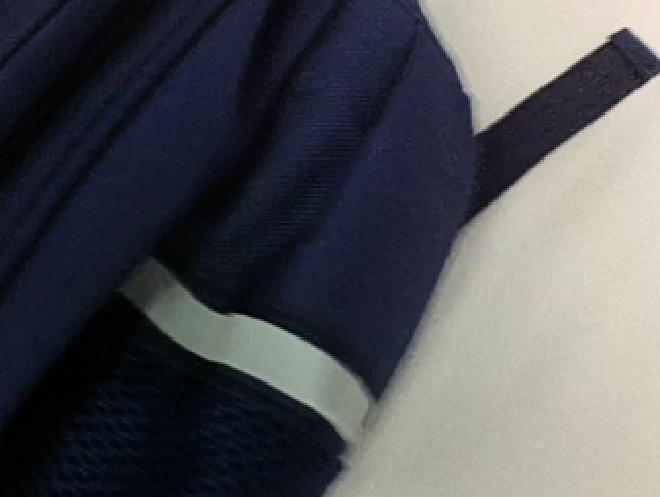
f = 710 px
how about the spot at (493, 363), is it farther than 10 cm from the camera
yes
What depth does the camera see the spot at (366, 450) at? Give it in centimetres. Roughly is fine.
about 22 cm
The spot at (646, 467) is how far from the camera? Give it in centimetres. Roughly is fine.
about 22 cm
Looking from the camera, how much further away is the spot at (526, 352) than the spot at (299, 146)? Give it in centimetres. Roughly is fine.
about 7 cm
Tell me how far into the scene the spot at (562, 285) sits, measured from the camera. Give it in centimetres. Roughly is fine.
about 24 cm
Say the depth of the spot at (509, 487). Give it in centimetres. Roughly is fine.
about 21 cm
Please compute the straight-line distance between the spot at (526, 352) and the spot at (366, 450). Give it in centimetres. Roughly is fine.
about 6 cm
